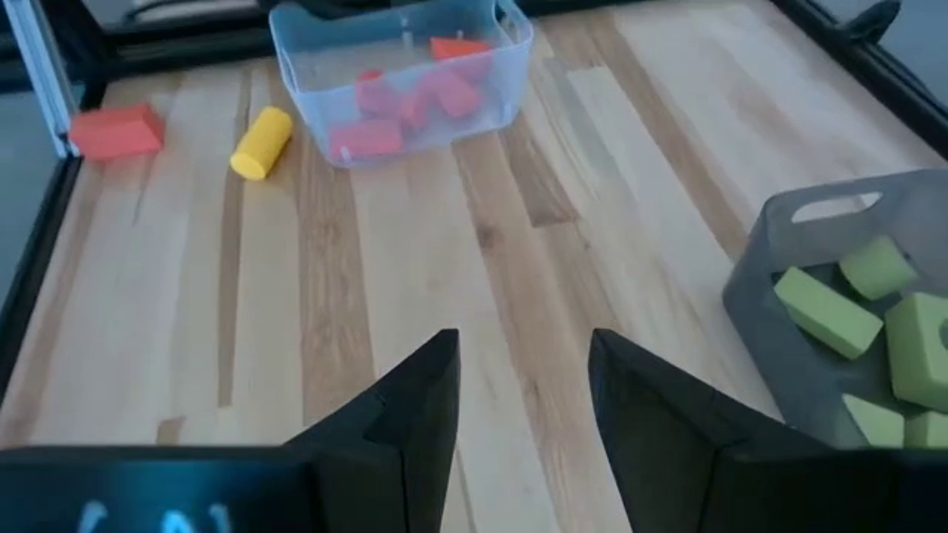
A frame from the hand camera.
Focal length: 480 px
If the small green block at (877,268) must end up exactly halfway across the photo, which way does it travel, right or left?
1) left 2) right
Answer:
1
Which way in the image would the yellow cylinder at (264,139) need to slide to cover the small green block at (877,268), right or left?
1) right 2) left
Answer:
1
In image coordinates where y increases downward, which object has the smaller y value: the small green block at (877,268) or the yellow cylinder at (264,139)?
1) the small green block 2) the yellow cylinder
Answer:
2
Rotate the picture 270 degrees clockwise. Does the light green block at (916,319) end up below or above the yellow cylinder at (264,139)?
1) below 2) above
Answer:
2
